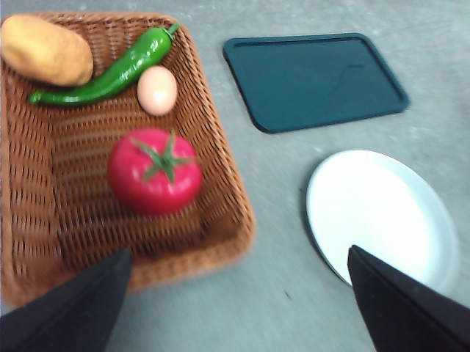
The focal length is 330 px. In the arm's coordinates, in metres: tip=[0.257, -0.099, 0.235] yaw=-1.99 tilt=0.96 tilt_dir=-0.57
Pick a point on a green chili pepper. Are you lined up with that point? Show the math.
Green chili pepper: pixel (110, 73)
Going straight down, the gripper lands at: (192, 341)
Error right in the image ≈ -0.114 m
Error up in the image ≈ 0.251 m
Image right, in the arm's axes = (cos(yaw), sin(yaw)) = (cos(-1.99), sin(-1.99)) = (-0.407, -0.913)
Image up, in the arm's axes = (-sin(yaw), cos(yaw)) = (0.913, -0.407)
Move = error right × image right + error up × image up = -0.114 × (-0.407, -0.913) + 0.251 × (0.913, -0.407) = (0.276, 0.002) m
Goal = tip + move = (0.257, -0.099) + (0.276, 0.002) = (0.533, -0.097) m
Length of the move = √(0.276² + 0.002²) = 0.276 m
Lined up (within 0.02 m)? 0.276 ≥ 0.02, so no
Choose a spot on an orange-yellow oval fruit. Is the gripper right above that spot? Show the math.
Orange-yellow oval fruit: pixel (45, 51)
Going straight down, the gripper lands at: (192, 341)
Error right in the image ≈ -0.155 m
Error up in the image ≈ 0.213 m
Image right, in the arm's axes = (cos(yaw), sin(yaw)) = (cos(-1.99), sin(-1.99)) = (-0.407, -0.913)
Image up, in the arm's axes = (-sin(yaw), cos(yaw)) = (0.913, -0.407)
Move = error right × image right + error up × image up = -0.155 × (-0.407, -0.913) + 0.213 × (0.913, -0.407) = (0.258, 0.055) m
Goal = tip + move = (0.257, -0.099) + (0.258, 0.055) = (0.515, -0.044) m
Length of the move = √(0.258² + 0.055²) = 0.264 m
Lined up (within 0.02 m)? 0.264 ≥ 0.02, so no
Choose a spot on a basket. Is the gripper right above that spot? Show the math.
Basket: pixel (44, 213)
Going straight down, the gripper lands at: (192, 341)
Error right in the image ≈ -0.140 m
Error up in the image ≈ 0.094 m
Image right, in the arm's axes = (cos(yaw), sin(yaw)) = (cos(-1.99), sin(-1.99)) = (-0.407, -0.913)
Image up, in the arm's axes = (-sin(yaw), cos(yaw)) = (0.913, -0.407)
Move = error right × image right + error up × image up = -0.140 × (-0.407, -0.913) + 0.094 × (0.913, -0.407) = (0.143, 0.090) m
Goal = tip + move = (0.257, -0.099) + (0.143, 0.090) = (0.400, -0.009) m
Length of the move = √(0.143² + 0.090²) = 0.169 m
Lined up (within 0.02 m)? 0.169 ≥ 0.02, so no
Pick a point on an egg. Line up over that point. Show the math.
Egg: pixel (157, 90)
Going straight down, the gripper lands at: (192, 341)
Error right in the image ≈ -0.061 m
Error up in the image ≈ 0.230 m
Image right, in the arm's axes = (cos(yaw), sin(yaw)) = (cos(-1.99), sin(-1.99)) = (-0.407, -0.913)
Image up, in the arm's axes = (-sin(yaw), cos(yaw)) = (0.913, -0.407)
Move = error right × image right + error up × image up = -0.061 × (-0.407, -0.913) + 0.230 × (0.913, -0.407) = (0.235, -0.038) m
Goal = tip + move = (0.257, -0.099) + (0.235, -0.038) = (0.492, -0.137) m
Length of the move = √(0.235² + (-0.038)²) = 0.238 m
Lined up before the move (within 0.02 m)? 0.238 ≥ 0.02, so no
